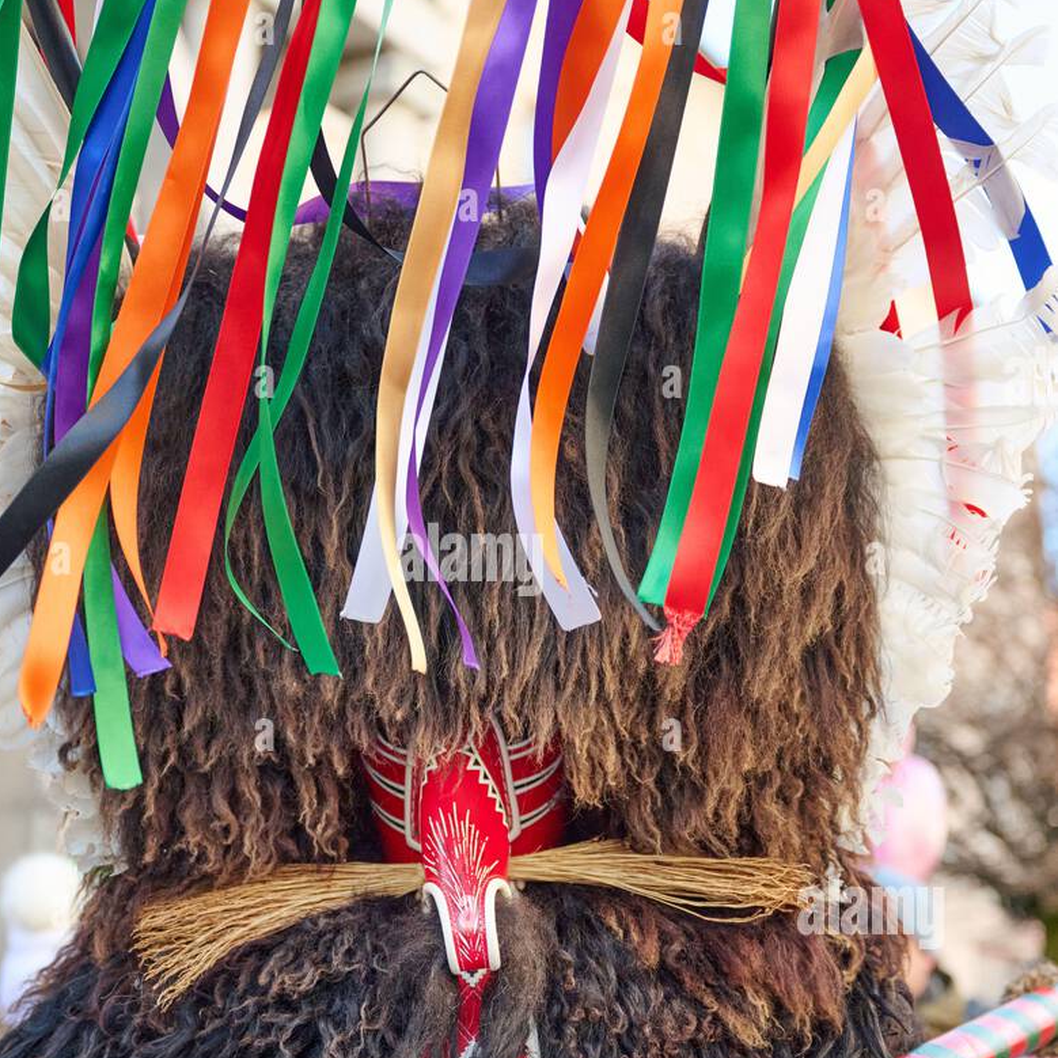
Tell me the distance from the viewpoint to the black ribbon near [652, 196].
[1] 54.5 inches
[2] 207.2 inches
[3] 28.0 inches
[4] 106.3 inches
1
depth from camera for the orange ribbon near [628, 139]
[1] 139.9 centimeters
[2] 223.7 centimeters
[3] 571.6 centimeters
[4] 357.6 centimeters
1
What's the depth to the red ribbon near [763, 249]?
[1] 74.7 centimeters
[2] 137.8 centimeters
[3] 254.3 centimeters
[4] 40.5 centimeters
2
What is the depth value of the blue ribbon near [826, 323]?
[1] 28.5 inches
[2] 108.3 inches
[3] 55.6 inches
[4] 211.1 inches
3
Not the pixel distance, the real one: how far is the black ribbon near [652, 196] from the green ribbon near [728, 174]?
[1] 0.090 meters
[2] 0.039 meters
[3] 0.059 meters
2
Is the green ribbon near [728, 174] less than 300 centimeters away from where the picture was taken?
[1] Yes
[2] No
1
